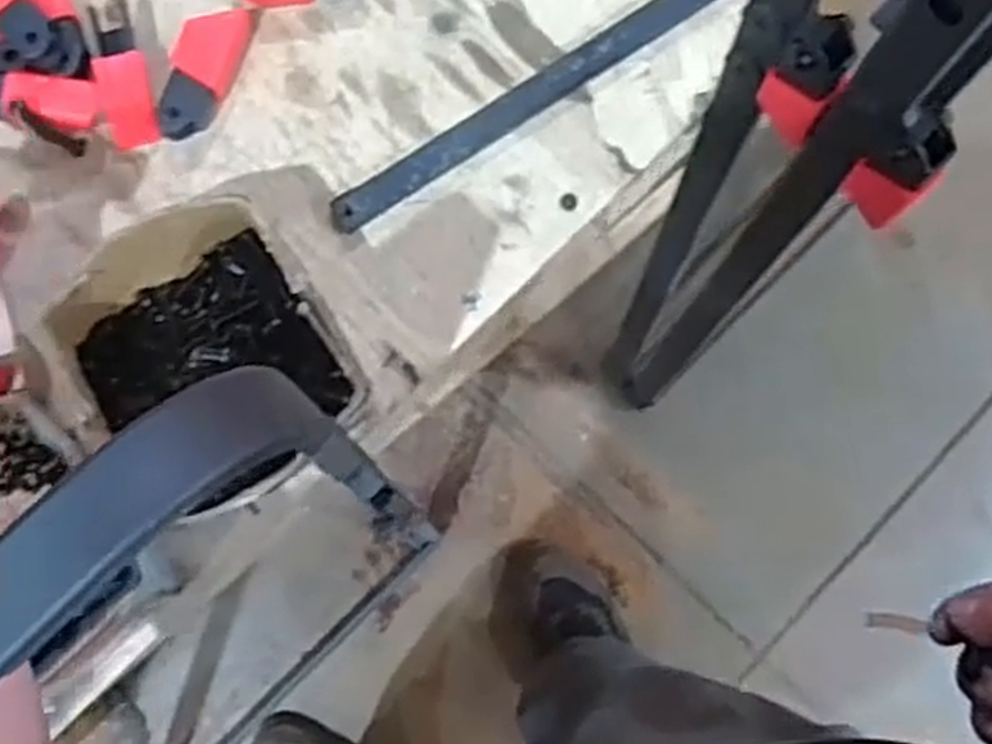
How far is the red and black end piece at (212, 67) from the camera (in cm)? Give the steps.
Edges: (229, 9), (174, 142)
Real size ~ 8.7 cm
Apparent size = sqrt((229 - 174)**2 + (142 - 9)**2) = 144 px
Focal length ~ 1070 px
Distance = focal length * real size / apparent size = 1070 * 8.7 / 144 = 64.6 cm
